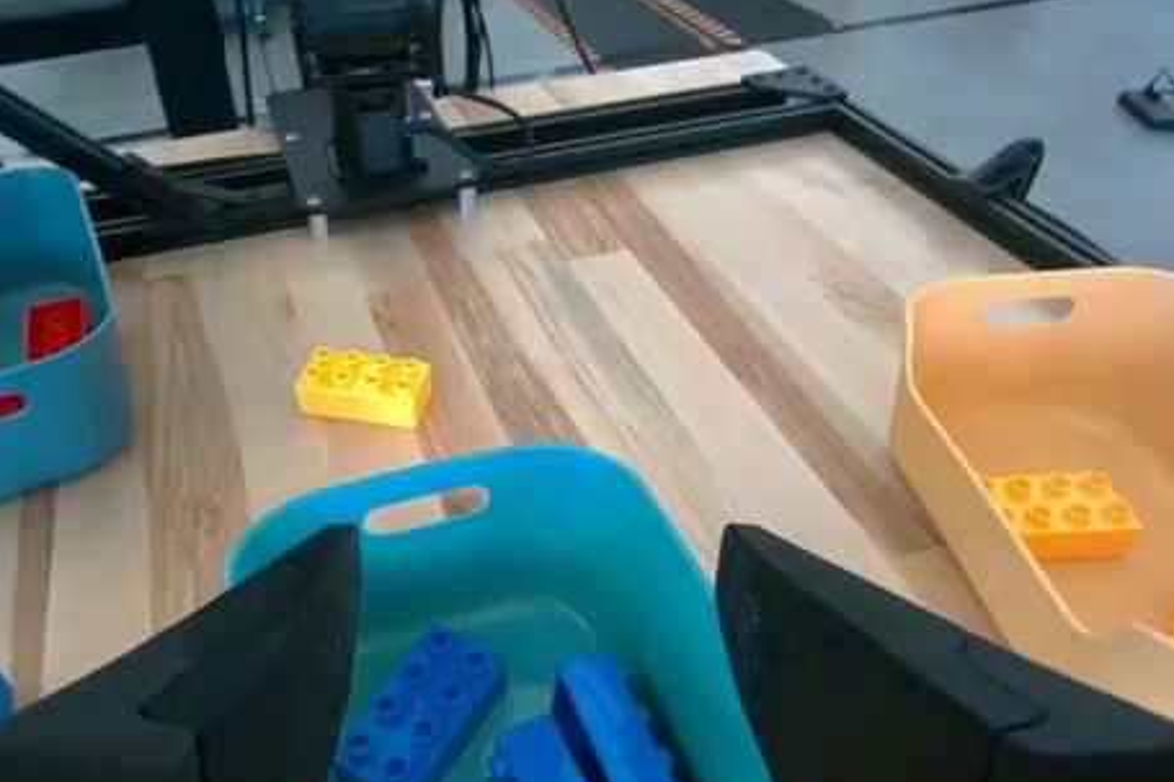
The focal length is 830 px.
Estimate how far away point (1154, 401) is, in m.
0.38
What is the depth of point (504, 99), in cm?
70.3
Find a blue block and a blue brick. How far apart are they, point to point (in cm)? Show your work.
Blue block: at (408, 734), depth: about 28.5 cm
Blue brick: at (602, 721), depth: about 27.5 cm
Gap in the image plane: about 6.5 cm
Depth gap = 28.5 - 27.5 = 1.0 cm
Distance = sqrt(gap in the image plane^2 + depth gap^2) = sqrt(6.5^2 + 1.0^2) = 6.6 cm
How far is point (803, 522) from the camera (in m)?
0.38
